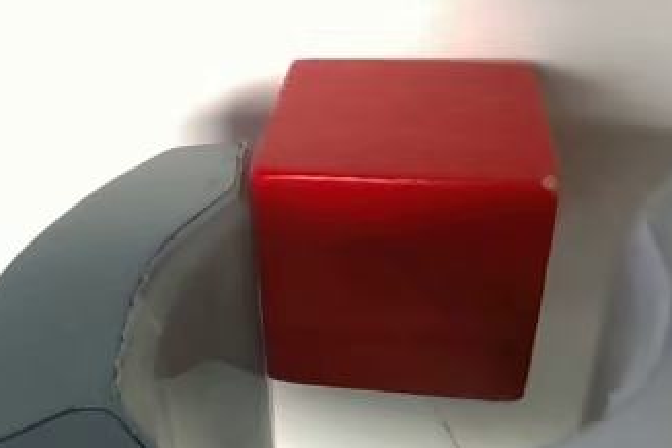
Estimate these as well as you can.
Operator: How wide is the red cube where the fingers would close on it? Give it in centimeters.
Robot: 3.7 centimeters
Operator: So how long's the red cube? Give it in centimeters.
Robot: 5.3 centimeters
